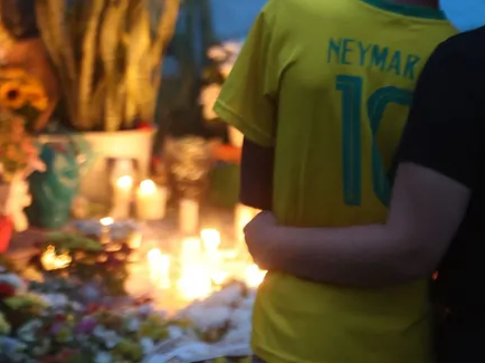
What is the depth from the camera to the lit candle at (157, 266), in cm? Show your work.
Edges: (157, 247), (161, 289)
True span parallel to the image plane ≈ 15.9 cm
Span in the image = √((161 − 157)² + (289 − 247)²) = 42 px
Focal length ≈ 1440 px
Depth = focal length × true span ÷ span in the image = 1440 × 15.9 ÷ 42 = 545.1 cm
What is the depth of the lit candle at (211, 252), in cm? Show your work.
Edges: (207, 228), (215, 270)
True span parallel to the image plane ≈ 17.4 cm
Span in the image = √((215 − 207)² + (270 − 228)²) = 43 px
Depth = focal length × true span ÷ span in the image = 1440 × 17.4 ÷ 43 = 582.7 cm
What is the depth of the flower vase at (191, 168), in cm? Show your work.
Edges: (190, 135), (190, 199)
True span parallel to the image plane ≈ 31.0 cm
Span in the image = 199 − 135 = 64 px
Depth = focal length × true span ÷ span in the image = 1440 × 31.0 ÷ 64 = 697.5 cm
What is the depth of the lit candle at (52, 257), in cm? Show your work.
Edges: (39, 258), (72, 258)
True span parallel to the image plane ≈ 11.8 cm
Span in the image = 72 − 39 = 33 px
Depth = focal length × true span ÷ span in the image = 1440 × 11.8 ÷ 33 = 514.9 cm
